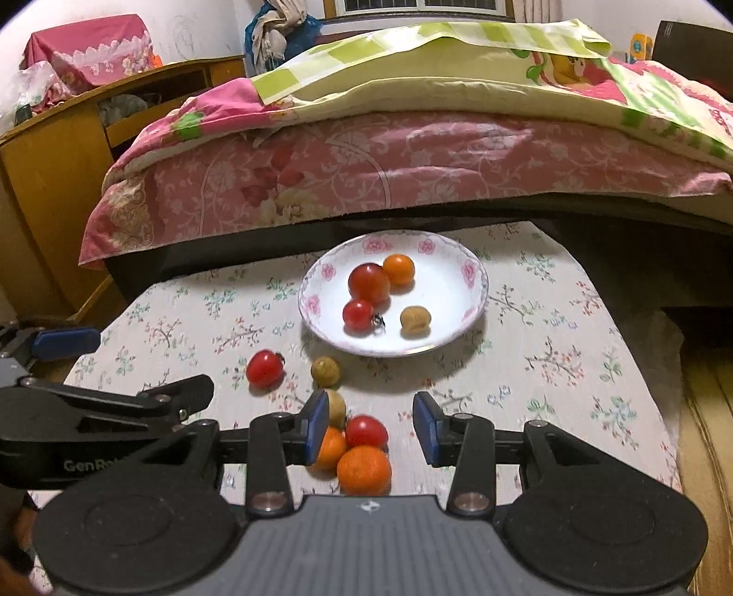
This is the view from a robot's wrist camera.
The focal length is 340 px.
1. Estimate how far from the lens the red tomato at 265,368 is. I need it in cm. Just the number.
29.1
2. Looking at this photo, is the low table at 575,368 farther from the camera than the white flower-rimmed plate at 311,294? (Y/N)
N
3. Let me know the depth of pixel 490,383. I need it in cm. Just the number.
26.8
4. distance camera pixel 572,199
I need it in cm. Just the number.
36.0
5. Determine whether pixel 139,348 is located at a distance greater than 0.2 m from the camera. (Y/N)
Y
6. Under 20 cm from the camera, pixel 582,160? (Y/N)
N
